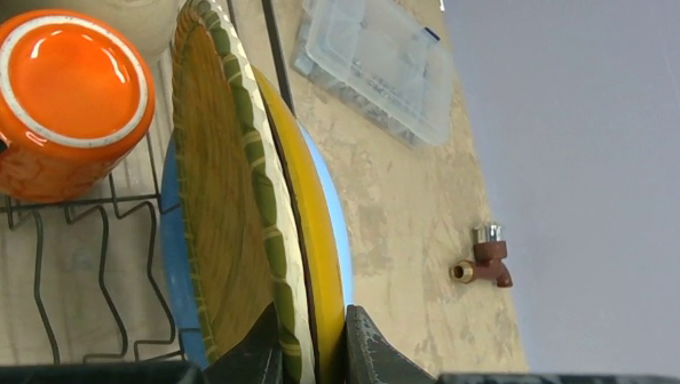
[request] How much distance separates the camera from point (155, 234)? A rough figure will do.
[reply] 36 centimetres
[request] What's the distance to point (560, 74) from the camera position? A rough figure will do.
[reply] 63 centimetres
[request] Distance of point (299, 368) from the lens? A rough figure will do.
[reply] 9 centimetres
[request] Point (362, 151) — depth? A rough figure will do.
[reply] 54 centimetres
[request] Give me the depth of point (441, 217). A rough figure will do.
[reply] 61 centimetres
[request] How far is it from point (155, 234) over to point (299, 368)? A rough figure will do.
[reply] 30 centimetres
